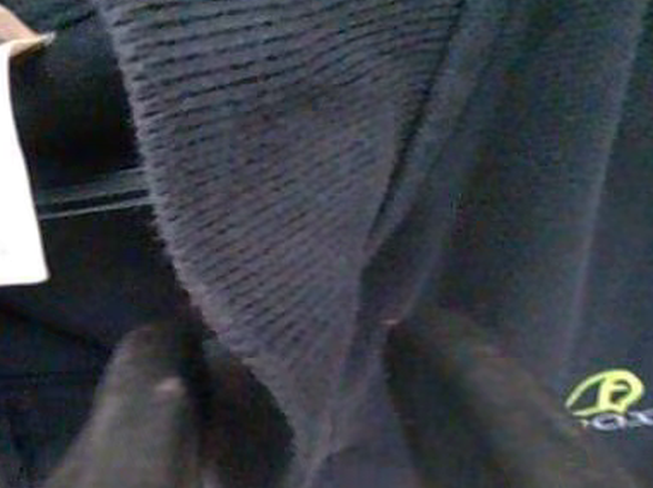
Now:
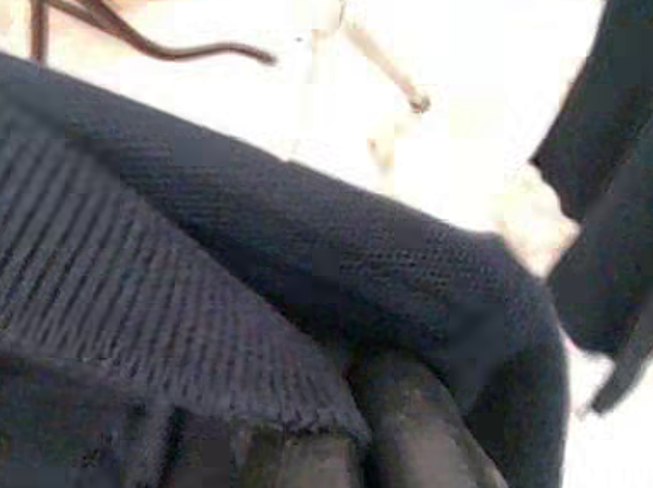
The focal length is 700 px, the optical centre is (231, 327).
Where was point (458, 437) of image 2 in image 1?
on the gripper
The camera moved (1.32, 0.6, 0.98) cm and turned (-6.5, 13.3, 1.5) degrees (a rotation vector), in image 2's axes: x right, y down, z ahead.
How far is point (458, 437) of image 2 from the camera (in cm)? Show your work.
In image 1: it moves with the camera, so can't triangulate
Depth by eye ~ 6.9 cm
